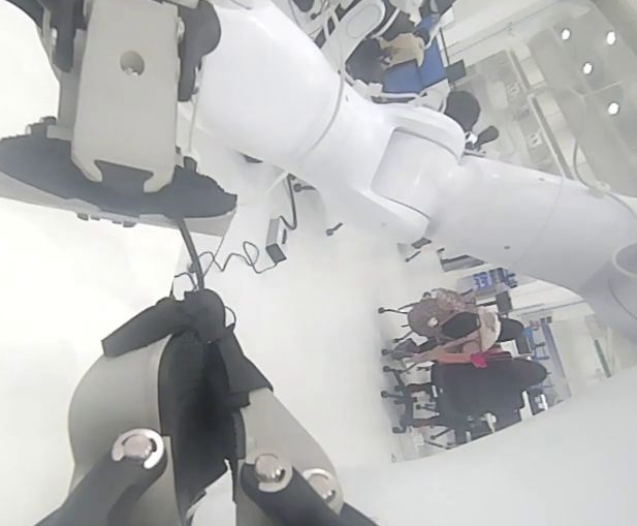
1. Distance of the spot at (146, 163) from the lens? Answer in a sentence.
The camera is separated from the spot at (146, 163) by 152 millimeters.
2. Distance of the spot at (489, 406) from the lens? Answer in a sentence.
The camera is separated from the spot at (489, 406) by 4126 millimeters.
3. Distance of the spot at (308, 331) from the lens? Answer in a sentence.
The camera is separated from the spot at (308, 331) by 2949 millimeters.
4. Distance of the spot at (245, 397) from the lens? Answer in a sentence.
The camera is separated from the spot at (245, 397) by 107 millimeters.
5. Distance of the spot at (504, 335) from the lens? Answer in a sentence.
The camera is separated from the spot at (504, 335) by 4560 millimeters.
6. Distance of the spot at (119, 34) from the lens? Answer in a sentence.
The camera is separated from the spot at (119, 34) by 141 millimeters.
